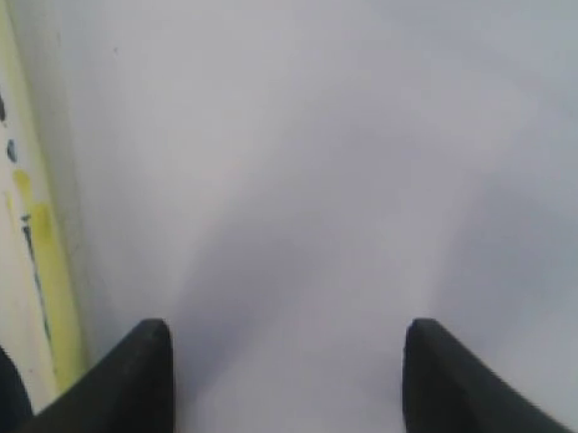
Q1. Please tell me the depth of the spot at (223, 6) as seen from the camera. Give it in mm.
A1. roughly 145 mm

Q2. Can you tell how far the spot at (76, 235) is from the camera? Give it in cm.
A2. roughly 13.5 cm

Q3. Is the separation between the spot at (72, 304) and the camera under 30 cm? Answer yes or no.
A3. yes

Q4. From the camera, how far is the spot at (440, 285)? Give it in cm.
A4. roughly 13.5 cm

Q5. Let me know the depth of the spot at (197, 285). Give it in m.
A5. roughly 0.134 m

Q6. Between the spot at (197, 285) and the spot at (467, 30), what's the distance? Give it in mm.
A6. roughly 86 mm

